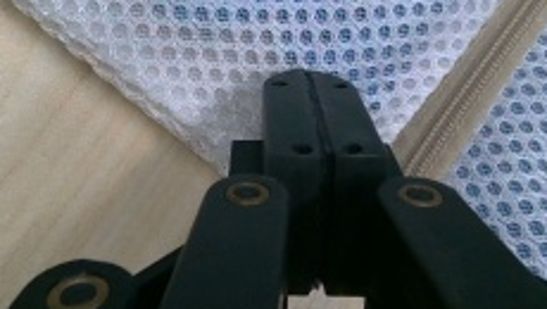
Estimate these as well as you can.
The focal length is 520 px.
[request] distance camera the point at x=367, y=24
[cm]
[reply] That's 10.7cm.
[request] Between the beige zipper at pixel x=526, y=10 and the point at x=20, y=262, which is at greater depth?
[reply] Farther: the beige zipper at pixel x=526, y=10
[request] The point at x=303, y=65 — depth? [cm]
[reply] Estimated at 10.1cm.
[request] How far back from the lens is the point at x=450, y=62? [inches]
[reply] It's about 4.2in away.
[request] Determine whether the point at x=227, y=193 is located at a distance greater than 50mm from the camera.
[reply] Yep
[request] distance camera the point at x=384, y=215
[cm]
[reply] The depth is 6.9cm.
